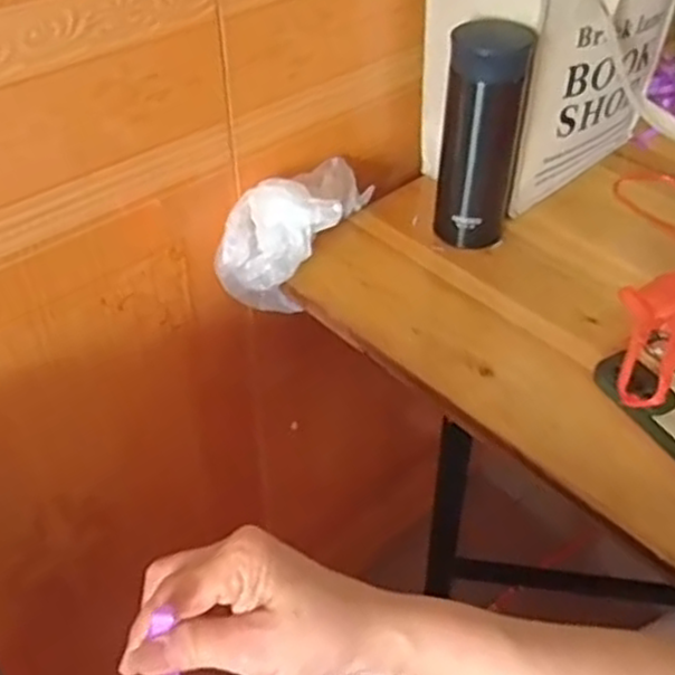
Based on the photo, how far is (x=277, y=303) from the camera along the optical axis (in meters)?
0.76

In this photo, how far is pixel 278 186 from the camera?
676 mm

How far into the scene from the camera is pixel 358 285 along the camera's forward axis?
0.70 metres

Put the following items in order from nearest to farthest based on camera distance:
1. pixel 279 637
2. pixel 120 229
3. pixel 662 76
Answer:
pixel 279 637
pixel 120 229
pixel 662 76

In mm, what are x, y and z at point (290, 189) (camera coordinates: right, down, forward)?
(-39, -124, 671)

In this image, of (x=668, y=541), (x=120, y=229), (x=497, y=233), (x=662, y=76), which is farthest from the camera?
(x=662, y=76)

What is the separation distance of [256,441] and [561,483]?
456 millimetres

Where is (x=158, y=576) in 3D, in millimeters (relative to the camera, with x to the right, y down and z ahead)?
(-90, 119, 427)

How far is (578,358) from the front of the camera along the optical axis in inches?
24.94

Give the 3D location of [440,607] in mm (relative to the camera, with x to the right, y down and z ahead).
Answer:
(52, 132, 412)

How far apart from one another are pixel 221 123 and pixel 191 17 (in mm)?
96

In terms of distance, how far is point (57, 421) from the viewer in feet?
2.32

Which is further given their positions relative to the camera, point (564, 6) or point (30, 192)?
point (564, 6)

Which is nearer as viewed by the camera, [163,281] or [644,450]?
[644,450]

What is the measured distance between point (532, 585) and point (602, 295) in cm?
60.9

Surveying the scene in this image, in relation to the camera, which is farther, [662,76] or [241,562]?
[662,76]

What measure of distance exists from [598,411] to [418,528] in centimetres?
58.9

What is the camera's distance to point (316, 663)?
393mm

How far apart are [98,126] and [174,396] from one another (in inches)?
12.21

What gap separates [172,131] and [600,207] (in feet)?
1.40

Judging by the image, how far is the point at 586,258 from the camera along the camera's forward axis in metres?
0.73

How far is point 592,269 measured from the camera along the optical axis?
720 millimetres

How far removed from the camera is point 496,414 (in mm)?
594
